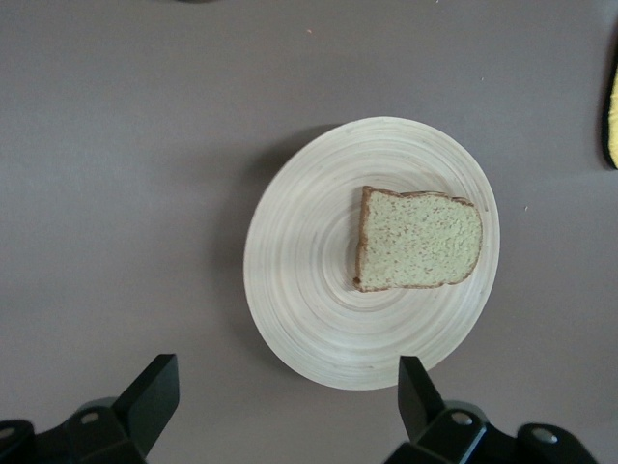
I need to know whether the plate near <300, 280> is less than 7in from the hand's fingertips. No
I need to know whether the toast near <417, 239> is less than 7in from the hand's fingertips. No
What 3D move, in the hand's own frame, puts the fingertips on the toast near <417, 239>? 5.1in to the right / 1.4in up / 10.3in forward
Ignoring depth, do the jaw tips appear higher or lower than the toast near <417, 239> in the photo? Lower
